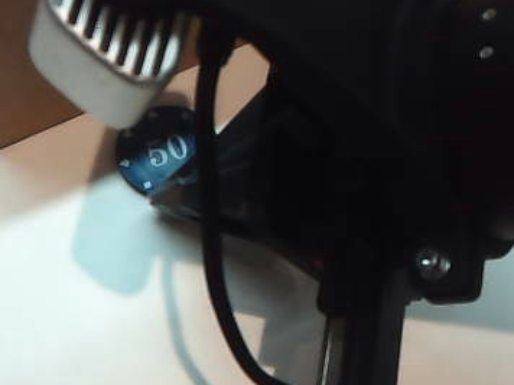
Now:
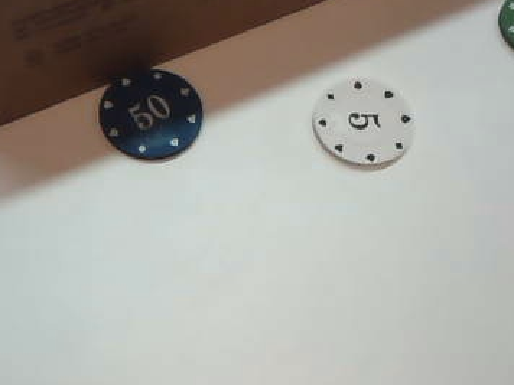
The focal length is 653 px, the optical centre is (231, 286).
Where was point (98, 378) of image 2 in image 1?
[117, 383]
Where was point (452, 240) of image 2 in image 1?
hidden
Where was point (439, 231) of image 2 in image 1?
hidden
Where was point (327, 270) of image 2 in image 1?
hidden
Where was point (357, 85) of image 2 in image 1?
hidden
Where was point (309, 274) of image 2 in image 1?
hidden
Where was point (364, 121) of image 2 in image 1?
hidden
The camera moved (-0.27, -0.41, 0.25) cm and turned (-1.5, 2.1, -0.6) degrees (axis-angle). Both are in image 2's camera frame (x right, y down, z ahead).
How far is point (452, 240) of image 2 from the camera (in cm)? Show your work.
Match in image 1: hidden, so can't triangulate
Estimated depth ≈ 23.5 cm
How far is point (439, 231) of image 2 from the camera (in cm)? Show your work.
Match in image 1: hidden, so can't triangulate
Estimated depth ≈ 23.6 cm
